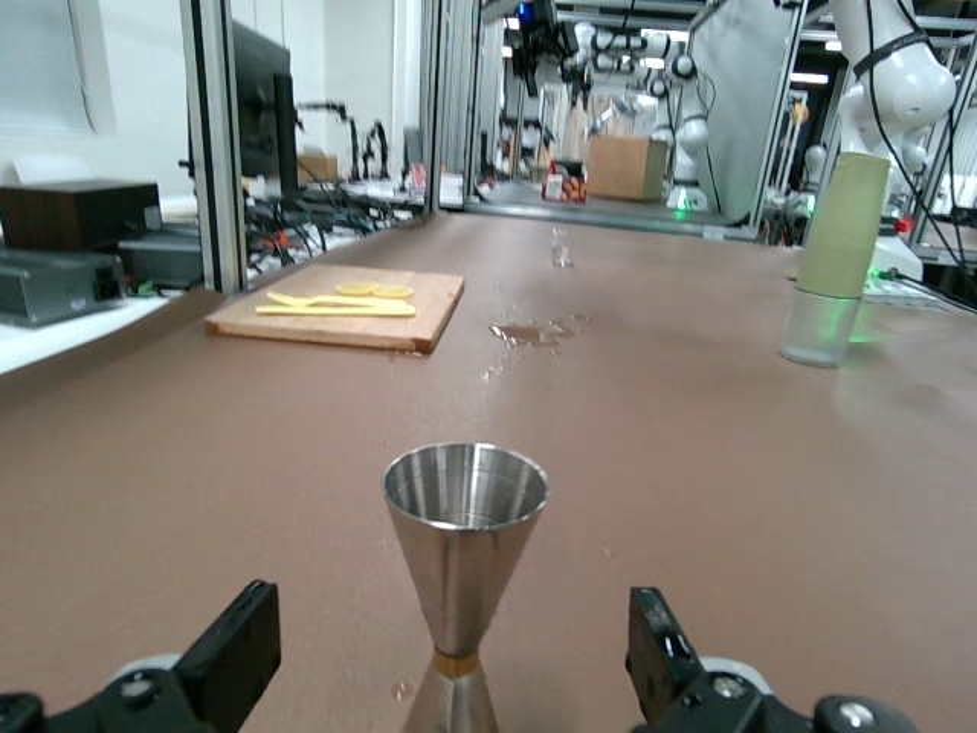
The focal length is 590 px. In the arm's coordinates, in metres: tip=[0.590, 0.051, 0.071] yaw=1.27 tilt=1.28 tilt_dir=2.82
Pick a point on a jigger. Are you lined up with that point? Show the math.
Jigger: at (464, 565)
Going straight down, the gripper lands at: (456, 596)
Offset right in the picture ≈ 0.002 m
Offset up in the picture ≈ -0.002 m
Picture right, in the arm's axes = (cos(yaw), sin(yaw)) = (cos(1.27), sin(1.27)) = (0.296, 0.955)
Picture up, in the arm's axes = (-sin(yaw), cos(yaw)) = (-0.955, 0.296)
Move = offset right · picture right + offset up · picture up = 0.002 · (0.296, 0.955) + (-0.002) · (-0.955, 0.296) = (0.003, 0.001) m
Target = tip + move = (0.590, 0.051) + (0.003, 0.001) = (0.593, 0.052) m
Distance to move = √(0.003² + 0.001²) = 0.003 m
Lined up (within 0.02 m)? 0.003 < 0.02, so yes
